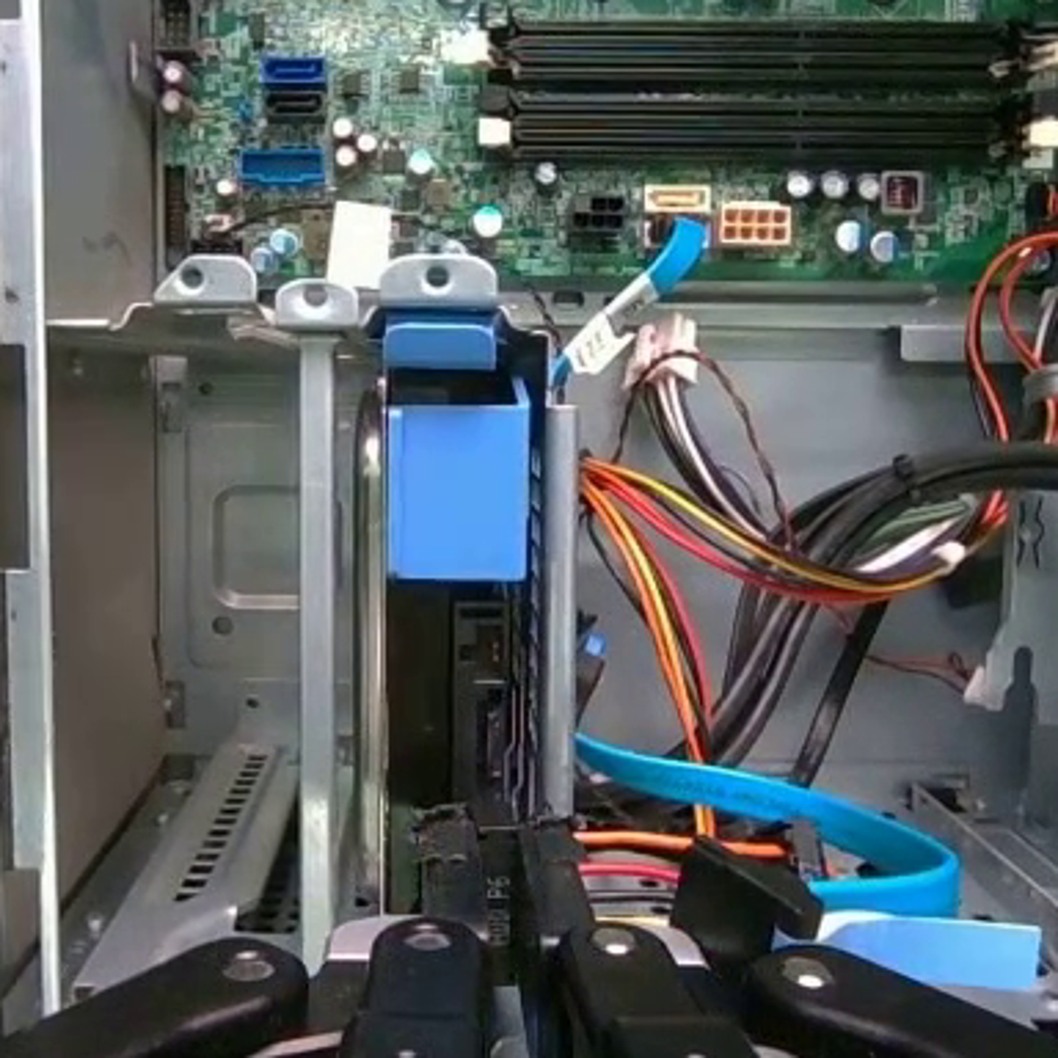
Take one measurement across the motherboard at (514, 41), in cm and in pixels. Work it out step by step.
Physical size ≈ 22.9 cm
Opposite edges: (158, 41), (1042, 41)
Size in the image = 1042 − 158 = 884 px
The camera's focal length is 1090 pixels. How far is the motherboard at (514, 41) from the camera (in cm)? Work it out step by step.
Distance = focal length × physical size / size in the image = 1090 × 22.9 / 884 = 28.2 cm
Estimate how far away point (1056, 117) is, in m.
0.270
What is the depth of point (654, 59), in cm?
28.7
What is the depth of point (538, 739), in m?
0.174
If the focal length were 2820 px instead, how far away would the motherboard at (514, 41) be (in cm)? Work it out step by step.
Distance = focal length × physical size / size in the image = 2820 × 22.9 / 884 = 73.1 cm
